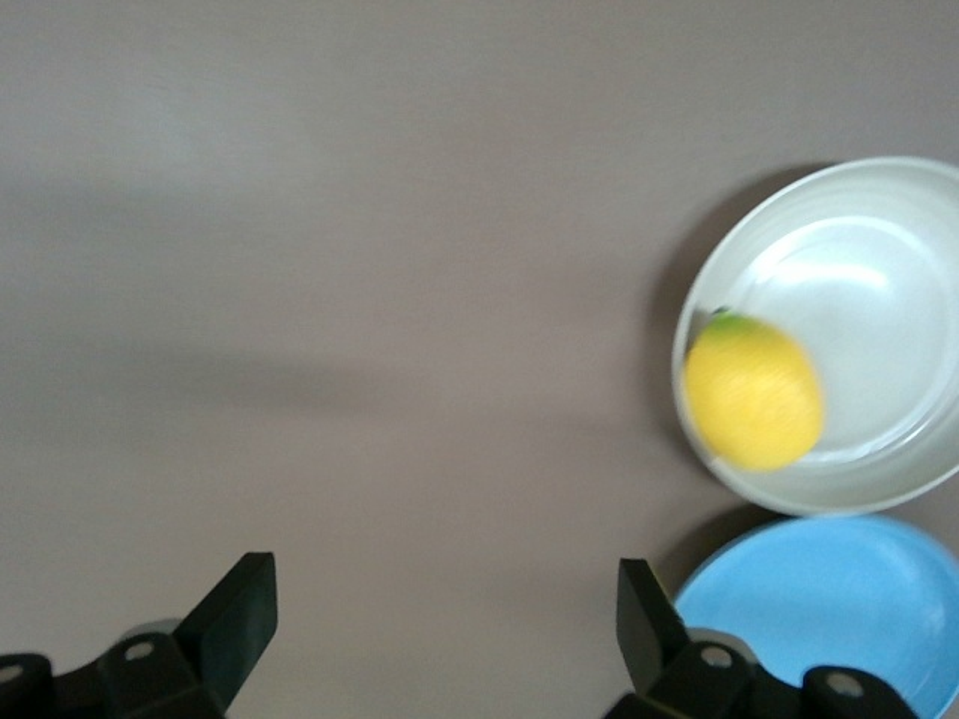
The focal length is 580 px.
Based on this wrist cam shot, is the lemon left of where the TCP is now?

no

From the jaws, how far left or right is the beige plate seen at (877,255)? Answer in a sentence.

I'd say 0.224 m right.

How far past the fingertips, in the pointing direction, is the beige plate? Answer in a sentence.

The beige plate is 0.159 m ahead.

